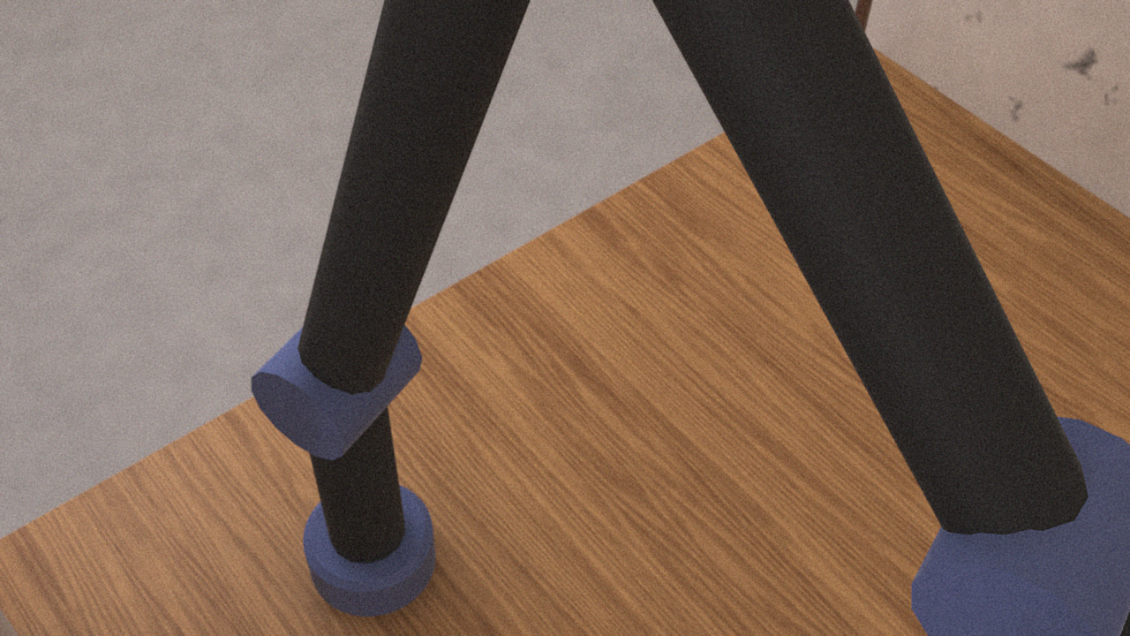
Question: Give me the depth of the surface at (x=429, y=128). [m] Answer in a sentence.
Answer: The camera is 0.398 metres from the surface at (x=429, y=128).

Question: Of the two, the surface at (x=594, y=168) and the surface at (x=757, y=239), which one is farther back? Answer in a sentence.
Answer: The farther one is the surface at (x=594, y=168).

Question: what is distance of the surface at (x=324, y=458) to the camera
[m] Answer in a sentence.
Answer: I'd estimate 0.605 metres.

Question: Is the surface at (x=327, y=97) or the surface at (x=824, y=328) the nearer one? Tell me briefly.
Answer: Should be the surface at (x=824, y=328).

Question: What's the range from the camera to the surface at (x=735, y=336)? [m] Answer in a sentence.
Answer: It's about 0.826 metres away.

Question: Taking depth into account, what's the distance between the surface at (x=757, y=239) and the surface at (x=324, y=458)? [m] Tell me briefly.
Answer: approx 0.390 metres

